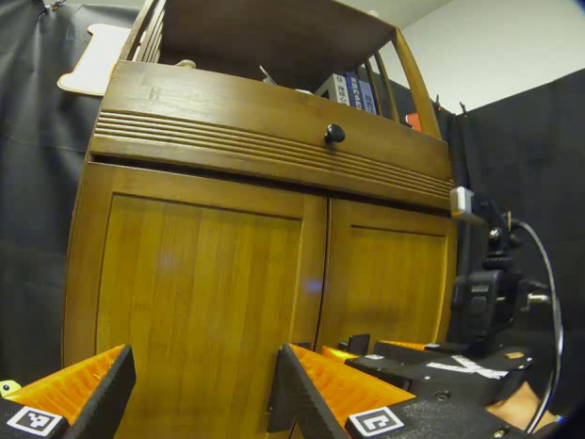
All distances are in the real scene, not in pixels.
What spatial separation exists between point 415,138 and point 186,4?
1.966ft

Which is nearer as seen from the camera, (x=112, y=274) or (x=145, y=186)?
(x=112, y=274)

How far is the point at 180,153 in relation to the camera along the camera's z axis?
281 millimetres

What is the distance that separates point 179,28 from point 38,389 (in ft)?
2.697

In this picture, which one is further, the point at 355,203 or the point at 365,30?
the point at 365,30

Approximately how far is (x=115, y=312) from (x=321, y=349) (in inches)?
9.05

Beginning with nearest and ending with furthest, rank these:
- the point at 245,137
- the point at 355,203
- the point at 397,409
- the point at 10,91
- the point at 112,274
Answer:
the point at 397,409, the point at 112,274, the point at 245,137, the point at 355,203, the point at 10,91

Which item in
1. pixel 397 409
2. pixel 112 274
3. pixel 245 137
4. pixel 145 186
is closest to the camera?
pixel 397 409

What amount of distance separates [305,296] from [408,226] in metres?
0.193

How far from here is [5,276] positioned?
1.376ft

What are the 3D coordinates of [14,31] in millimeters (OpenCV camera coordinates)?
(-652, -566, 361)

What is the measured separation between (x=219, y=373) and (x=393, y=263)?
26.2 cm

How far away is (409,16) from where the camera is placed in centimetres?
151.7

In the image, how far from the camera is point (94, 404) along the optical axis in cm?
7.1

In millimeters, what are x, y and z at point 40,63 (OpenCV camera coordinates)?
(-637, -492, 486)

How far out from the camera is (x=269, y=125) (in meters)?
0.336

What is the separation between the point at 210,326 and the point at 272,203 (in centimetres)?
15.8

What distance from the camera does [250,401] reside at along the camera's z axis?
0.279 metres

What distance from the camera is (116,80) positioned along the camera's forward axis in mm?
266

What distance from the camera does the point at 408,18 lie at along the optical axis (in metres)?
1.535

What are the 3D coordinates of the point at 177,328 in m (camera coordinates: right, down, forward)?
(-0.104, 0.121, 0.257)

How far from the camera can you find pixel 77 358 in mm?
203

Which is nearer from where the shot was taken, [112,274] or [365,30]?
[112,274]
